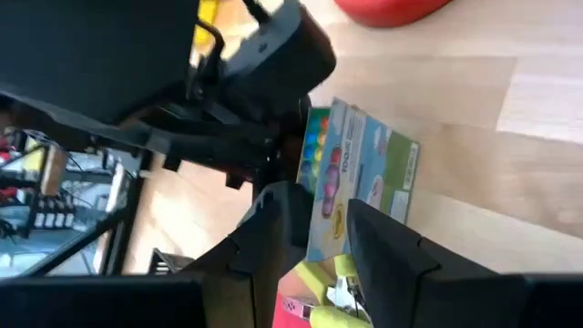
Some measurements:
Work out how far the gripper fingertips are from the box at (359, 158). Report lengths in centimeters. 5.9 cm.
